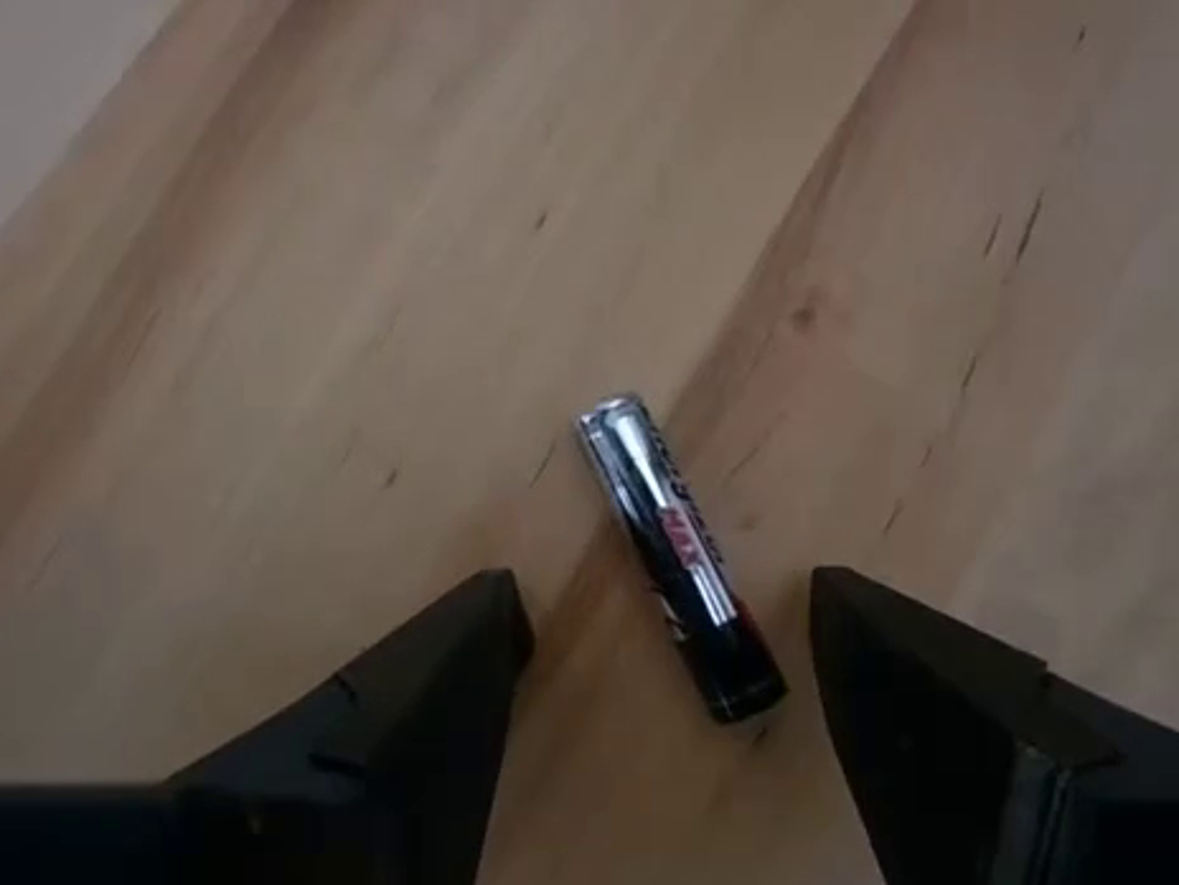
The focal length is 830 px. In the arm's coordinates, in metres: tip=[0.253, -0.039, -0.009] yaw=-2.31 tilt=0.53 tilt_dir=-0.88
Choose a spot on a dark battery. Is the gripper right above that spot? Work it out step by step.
Dark battery: at (682, 553)
Going straight down, the gripper lands at: (650, 608)
Error right in the picture ~ 0.003 m
Error up in the picture ~ 0.007 m
Picture right, in the arm's axes = (cos(yaw), sin(yaw)) = (cos(-2.31), sin(-2.31)) = (-0.674, -0.739)
Picture up, in the arm's axes = (-sin(yaw), cos(yaw)) = (0.739, -0.674)
Move = error right * picture right + error up * picture up = 0.003 * (-0.674, -0.739) + 0.007 * (0.739, -0.674) = (0.003, -0.007) m
New position = tip + move = (0.253, -0.039) + (0.003, -0.007) = (0.256, -0.046) m
Length of the move = sqrt(0.003**2 + (-0.007)**2) = 0.008 m
Lined up (within 0.02 m)? 0.008 < 0.02, so yes
